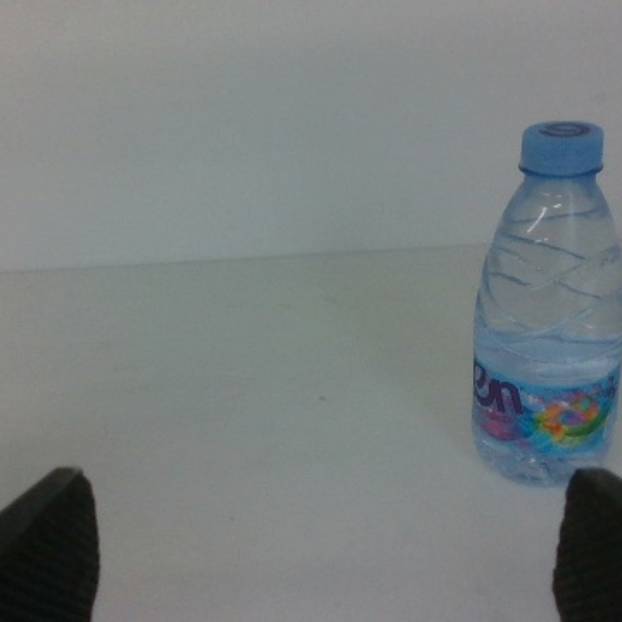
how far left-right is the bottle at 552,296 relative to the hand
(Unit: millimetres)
right 106 mm
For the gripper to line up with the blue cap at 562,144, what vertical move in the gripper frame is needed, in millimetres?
up 25 mm
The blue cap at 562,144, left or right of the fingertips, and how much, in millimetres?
right 102 mm
